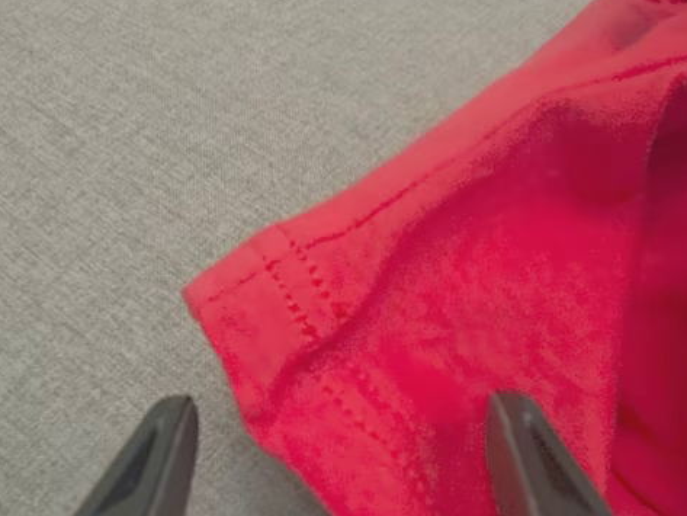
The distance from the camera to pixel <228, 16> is 23.8 centimetres.
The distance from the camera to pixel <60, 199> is 18.1 centimetres.
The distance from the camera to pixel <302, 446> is 10.1 centimetres.
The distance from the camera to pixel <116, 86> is 21.1 centimetres.
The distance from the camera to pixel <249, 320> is 10.4 centimetres.
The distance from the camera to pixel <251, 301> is 10.5 centimetres.
